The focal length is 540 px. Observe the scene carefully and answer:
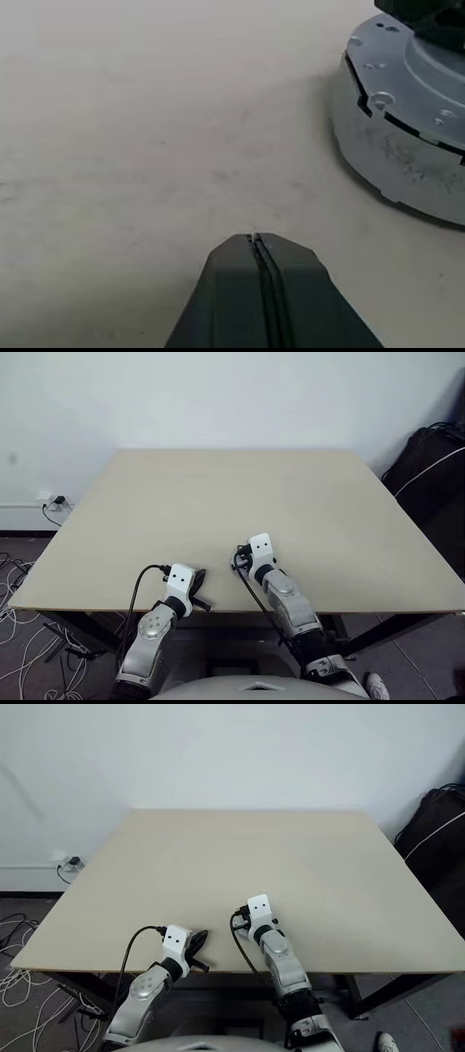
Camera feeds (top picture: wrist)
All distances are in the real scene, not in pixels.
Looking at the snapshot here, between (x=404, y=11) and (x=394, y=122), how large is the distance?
3.6 cm

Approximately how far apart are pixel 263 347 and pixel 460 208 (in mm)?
112

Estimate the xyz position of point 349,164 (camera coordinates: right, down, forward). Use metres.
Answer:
(0.038, -0.003, 0.180)

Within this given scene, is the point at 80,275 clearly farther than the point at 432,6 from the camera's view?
No

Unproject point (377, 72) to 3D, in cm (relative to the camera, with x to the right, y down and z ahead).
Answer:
(4.5, -3.1, 17.1)

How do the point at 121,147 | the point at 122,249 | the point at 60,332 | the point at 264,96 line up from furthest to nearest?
the point at 264,96
the point at 121,147
the point at 122,249
the point at 60,332

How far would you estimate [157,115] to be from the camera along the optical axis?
0.191 metres

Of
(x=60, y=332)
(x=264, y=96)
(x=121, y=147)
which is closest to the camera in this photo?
(x=60, y=332)

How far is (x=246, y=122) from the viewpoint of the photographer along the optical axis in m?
0.193

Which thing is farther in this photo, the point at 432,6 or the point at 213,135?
the point at 213,135

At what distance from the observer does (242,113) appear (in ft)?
0.645

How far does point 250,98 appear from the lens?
0.203 m

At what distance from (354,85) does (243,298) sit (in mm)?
112

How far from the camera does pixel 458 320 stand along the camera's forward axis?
0.138 meters

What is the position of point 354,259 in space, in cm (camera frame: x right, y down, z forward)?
(3.4, 2.4, 15.0)

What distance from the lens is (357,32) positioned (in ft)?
0.620

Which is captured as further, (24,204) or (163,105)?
(163,105)

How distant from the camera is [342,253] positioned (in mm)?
151

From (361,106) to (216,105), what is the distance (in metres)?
0.056

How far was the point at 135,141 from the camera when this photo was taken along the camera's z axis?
17.9 centimetres

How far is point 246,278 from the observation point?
0.248 ft

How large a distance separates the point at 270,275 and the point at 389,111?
0.095m

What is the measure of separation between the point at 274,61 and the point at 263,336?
17.1 cm
